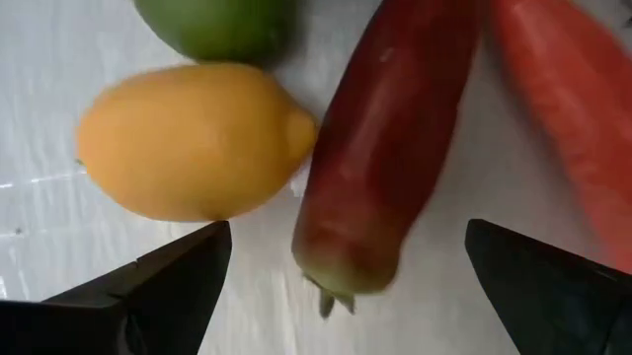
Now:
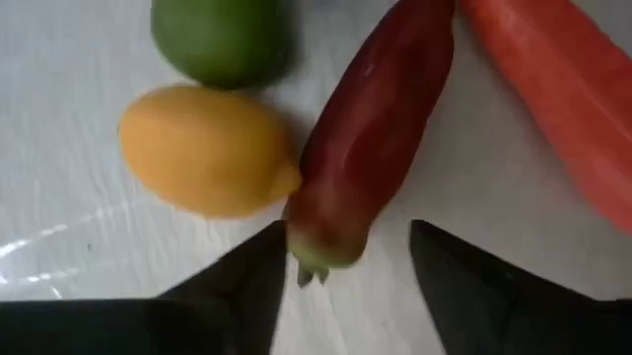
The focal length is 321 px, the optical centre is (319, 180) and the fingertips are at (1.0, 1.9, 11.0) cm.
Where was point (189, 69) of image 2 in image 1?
[183, 43]
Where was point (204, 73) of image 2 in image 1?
[202, 45]
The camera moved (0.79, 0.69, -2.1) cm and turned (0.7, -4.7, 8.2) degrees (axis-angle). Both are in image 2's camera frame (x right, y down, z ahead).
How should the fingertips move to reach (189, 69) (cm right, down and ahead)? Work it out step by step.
Match in image 1: (183, 43)
Lens distortion: small
Without the rotation = (183, 43) rotated by (-0.7, 4.7, -8.2) degrees = (197, 70)
Parallax in x = 197 - 189 = 8 px, too small to triangulate
Estimated depth ≈ 12.7 cm
Right of the camera = (x - centre x) × depth / focal length = (189 - 319) × 12.7 / 321 = -5.1 cm
Down from the camera = (y - centre y) × depth / focal length = (69 - 180) × 12.7 / 321 = -4.4 cm
Offset = (right, down, depth) - fingertips = (-5.1, -4.4, 12.7) - (1.0, 1.9, 11.0) = (-6.1, -6.3, 1.7) cm
Between the fingers? no
